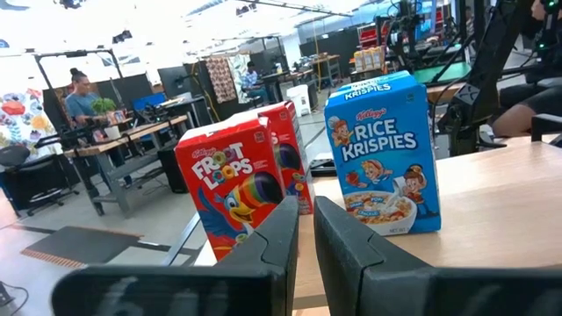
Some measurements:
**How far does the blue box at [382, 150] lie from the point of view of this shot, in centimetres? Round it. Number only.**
22

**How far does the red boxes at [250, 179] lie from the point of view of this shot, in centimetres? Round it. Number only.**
22

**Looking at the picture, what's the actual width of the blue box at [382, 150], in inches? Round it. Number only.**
3

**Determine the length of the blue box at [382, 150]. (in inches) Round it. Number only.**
5

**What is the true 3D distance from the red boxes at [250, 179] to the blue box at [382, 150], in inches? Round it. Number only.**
4

